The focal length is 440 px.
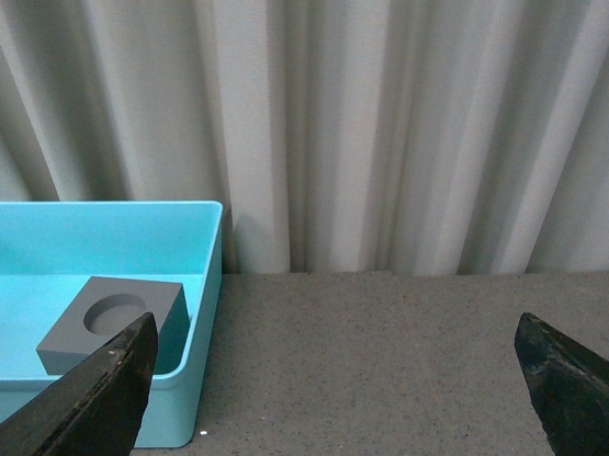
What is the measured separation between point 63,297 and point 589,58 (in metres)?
0.611

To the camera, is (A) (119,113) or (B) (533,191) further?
(B) (533,191)

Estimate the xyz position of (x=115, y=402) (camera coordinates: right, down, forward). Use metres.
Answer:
(-0.035, 0.032, 0.079)

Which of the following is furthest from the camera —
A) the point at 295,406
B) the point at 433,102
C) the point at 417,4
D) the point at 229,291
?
the point at 229,291

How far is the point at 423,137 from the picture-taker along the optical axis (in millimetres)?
508

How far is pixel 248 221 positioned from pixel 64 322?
23.1 centimetres

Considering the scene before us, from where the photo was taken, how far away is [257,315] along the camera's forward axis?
49.1 cm

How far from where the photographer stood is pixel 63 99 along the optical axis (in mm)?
446

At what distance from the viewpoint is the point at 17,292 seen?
19.92 inches

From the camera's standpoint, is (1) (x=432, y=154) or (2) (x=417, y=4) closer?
(2) (x=417, y=4)

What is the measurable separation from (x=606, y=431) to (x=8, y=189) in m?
0.566

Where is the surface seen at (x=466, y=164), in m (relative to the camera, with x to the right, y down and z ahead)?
(0.180, -0.070, 0.488)

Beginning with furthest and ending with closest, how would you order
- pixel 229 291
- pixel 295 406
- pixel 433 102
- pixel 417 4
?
pixel 229 291 → pixel 433 102 → pixel 417 4 → pixel 295 406

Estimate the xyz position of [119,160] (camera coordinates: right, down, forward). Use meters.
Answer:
(-0.214, -0.078, 0.495)

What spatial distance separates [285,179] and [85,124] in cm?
23.4

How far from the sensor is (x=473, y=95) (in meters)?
0.444

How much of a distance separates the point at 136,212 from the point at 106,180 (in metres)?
0.070

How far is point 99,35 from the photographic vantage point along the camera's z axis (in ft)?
1.318

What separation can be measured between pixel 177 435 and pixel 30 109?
1.118 ft

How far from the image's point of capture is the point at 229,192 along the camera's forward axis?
1.748 feet

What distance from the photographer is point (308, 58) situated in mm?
456

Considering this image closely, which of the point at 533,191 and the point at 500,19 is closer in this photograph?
the point at 500,19

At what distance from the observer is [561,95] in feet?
1.452
